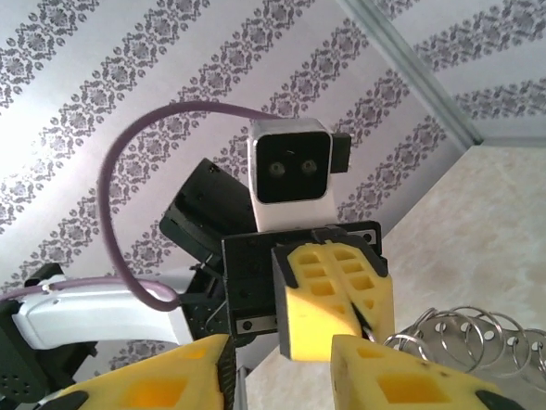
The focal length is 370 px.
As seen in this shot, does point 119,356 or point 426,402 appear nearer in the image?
point 426,402

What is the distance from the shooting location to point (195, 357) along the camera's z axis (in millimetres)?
77

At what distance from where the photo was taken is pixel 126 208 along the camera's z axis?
750 millimetres

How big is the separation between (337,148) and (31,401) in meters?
0.42

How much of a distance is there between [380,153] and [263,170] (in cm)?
65.3

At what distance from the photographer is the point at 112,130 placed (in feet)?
2.36

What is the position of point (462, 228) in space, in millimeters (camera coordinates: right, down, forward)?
(318, 40, 602)

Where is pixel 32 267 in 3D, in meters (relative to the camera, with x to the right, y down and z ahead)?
(-0.494, 0.129, 0.749)

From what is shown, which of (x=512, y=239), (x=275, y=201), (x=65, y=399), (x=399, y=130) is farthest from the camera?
(x=399, y=130)

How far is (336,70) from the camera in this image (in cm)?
75.3

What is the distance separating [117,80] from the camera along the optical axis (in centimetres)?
70.3

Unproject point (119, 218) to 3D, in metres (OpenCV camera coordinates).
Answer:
(-0.316, 0.028, 0.752)

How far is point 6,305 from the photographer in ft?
1.18

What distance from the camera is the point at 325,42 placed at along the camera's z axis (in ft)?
2.43

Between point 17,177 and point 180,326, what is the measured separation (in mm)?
590

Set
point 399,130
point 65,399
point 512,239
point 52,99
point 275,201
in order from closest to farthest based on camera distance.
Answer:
point 65,399 → point 275,201 → point 512,239 → point 52,99 → point 399,130

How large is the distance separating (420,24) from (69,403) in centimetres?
75.9

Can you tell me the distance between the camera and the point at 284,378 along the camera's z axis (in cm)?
68.2

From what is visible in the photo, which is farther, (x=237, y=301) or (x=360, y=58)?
(x=360, y=58)

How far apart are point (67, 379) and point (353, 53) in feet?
2.40

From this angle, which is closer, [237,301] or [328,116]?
[237,301]

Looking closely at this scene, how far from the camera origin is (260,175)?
0.654ft

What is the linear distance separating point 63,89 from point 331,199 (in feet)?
2.22
